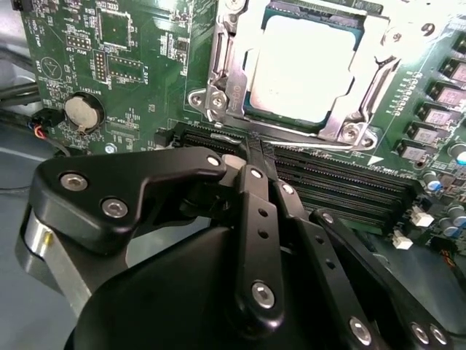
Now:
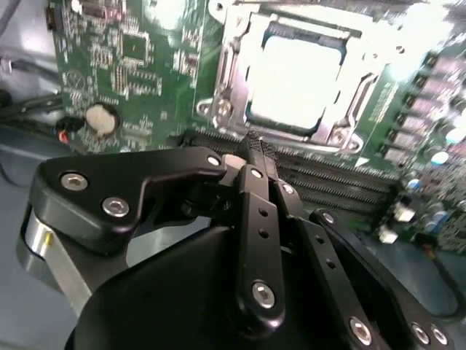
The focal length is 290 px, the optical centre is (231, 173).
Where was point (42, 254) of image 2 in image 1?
on the gripper
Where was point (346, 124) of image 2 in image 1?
[359, 118]
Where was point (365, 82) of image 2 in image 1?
[384, 69]
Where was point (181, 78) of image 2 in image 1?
[170, 64]
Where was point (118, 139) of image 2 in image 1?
[102, 134]
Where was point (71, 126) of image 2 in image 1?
[48, 120]
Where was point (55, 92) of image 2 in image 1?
[33, 80]
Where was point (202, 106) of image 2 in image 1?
[195, 97]
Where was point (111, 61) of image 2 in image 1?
[90, 45]
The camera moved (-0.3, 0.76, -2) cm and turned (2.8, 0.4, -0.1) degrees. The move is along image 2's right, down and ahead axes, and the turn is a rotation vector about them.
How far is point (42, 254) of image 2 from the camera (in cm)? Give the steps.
In image 1: it moves with the camera, so can't triangulate
Depth by eye ≈ 7.4 cm
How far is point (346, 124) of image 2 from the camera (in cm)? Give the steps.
In image 1: (359, 118)
Lens distortion: small
Without the rotation = (359, 118) rotated by (-2.8, -0.4, 0.1) degrees = (356, 133)
Disparity in x = 356 − 346 = 10 px
Pixels from centre = 356 − 231 = 125 px
Depth = (focal length × move right − pixels from centre × move ahead) / disparity = (290 × (-0.3) − 125 × (-2)) / 10 = (-87 − (-250)) / 10 = 163 / 10 = 16.3 cm
